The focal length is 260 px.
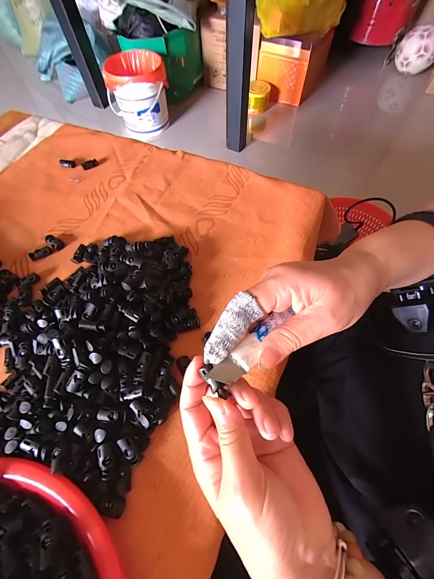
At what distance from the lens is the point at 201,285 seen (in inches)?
12.54

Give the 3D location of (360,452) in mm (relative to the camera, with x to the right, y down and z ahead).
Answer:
(141, 161, 252)

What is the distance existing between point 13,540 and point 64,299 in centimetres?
21.3

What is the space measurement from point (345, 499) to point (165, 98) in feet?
5.032

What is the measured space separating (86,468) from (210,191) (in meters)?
0.372

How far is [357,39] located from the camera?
5.005 feet

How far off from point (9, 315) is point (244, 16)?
108.3 cm

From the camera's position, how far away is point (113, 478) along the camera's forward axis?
8.56 inches

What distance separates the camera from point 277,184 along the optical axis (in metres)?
0.400

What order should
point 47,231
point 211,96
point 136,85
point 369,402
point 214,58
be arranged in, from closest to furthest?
point 369,402, point 47,231, point 136,85, point 214,58, point 211,96

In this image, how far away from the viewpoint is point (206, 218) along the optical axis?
374 mm

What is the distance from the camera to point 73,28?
1141mm

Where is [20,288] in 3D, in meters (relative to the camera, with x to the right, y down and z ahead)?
(-0.244, -0.001, 0.316)

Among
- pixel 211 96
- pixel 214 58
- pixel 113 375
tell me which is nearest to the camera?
pixel 113 375

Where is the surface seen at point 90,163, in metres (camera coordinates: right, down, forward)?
(-0.215, -0.214, 0.435)

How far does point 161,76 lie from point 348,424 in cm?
143.6

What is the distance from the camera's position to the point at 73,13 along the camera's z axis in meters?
1.092

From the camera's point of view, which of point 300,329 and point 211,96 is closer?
point 300,329

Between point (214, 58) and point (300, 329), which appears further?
point (214, 58)

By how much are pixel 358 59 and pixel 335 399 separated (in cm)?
217.6

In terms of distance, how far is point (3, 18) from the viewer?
1.612m

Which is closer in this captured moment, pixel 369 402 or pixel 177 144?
pixel 369 402

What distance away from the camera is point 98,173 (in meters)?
0.432
